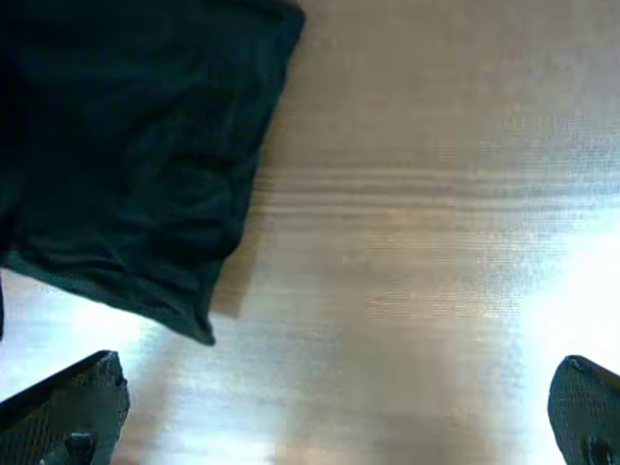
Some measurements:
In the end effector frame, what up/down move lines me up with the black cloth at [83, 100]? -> It's 0.3cm up.
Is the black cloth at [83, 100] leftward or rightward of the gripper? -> Should be left.
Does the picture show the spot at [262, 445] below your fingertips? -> Yes.
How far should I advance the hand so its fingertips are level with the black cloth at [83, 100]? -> 27.5cm more.
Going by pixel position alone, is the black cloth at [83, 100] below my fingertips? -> No.
